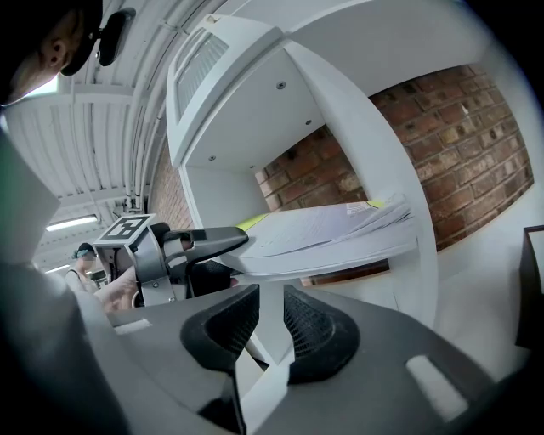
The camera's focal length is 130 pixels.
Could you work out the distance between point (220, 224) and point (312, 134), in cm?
38.3 cm.
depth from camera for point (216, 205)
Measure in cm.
25.7 cm.
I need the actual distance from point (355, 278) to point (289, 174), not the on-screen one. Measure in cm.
41.0 cm.
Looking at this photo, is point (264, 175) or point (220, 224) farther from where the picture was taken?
Point (264, 175).
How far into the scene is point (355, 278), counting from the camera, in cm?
34.6 cm.
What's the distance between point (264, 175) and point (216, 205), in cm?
28.5 cm.
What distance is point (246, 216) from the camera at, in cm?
31.6 cm.
